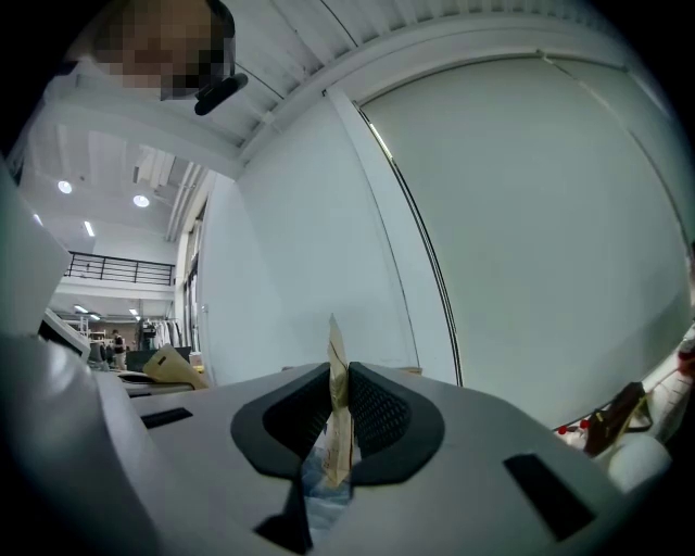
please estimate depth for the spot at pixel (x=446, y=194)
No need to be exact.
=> That's 569 mm.
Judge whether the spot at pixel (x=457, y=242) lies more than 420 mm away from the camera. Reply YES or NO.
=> YES.
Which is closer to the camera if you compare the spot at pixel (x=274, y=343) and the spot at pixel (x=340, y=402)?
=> the spot at pixel (x=340, y=402)
